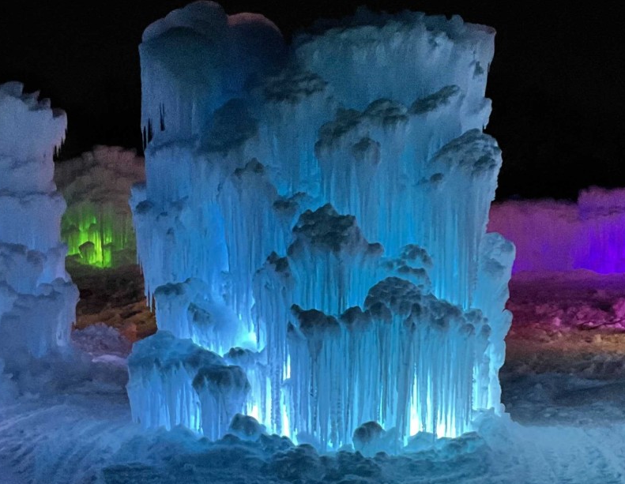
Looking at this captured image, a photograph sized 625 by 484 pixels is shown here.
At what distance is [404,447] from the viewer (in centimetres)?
846

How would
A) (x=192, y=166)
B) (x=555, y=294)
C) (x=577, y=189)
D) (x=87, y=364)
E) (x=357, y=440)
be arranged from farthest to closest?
(x=577, y=189)
(x=555, y=294)
(x=87, y=364)
(x=192, y=166)
(x=357, y=440)

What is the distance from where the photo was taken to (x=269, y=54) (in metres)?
10.2

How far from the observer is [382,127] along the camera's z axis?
883 centimetres

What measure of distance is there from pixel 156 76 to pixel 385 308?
143 inches

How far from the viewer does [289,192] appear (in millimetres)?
9493

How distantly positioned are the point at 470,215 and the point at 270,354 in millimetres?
2281

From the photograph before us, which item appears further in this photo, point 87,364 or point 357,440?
point 87,364

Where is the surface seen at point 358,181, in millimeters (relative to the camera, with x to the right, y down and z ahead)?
(423, -562, 8835)

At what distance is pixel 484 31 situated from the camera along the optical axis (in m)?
9.60

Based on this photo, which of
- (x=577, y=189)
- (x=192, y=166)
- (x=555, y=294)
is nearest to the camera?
(x=192, y=166)

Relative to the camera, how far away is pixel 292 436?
28.7ft

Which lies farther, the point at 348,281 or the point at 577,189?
the point at 577,189

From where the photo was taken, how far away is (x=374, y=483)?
7760mm

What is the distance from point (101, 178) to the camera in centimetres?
2533

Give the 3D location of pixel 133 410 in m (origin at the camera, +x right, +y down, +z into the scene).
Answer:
(-1.76, 1.66, 9.52)

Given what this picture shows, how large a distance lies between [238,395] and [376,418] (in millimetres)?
1277

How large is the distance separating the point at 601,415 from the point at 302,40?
5.44 metres

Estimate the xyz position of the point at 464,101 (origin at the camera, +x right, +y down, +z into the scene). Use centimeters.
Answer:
(151, -139, 945)

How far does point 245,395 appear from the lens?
29.0ft

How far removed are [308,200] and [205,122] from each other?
1.51 metres

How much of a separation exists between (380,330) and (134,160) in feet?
62.0
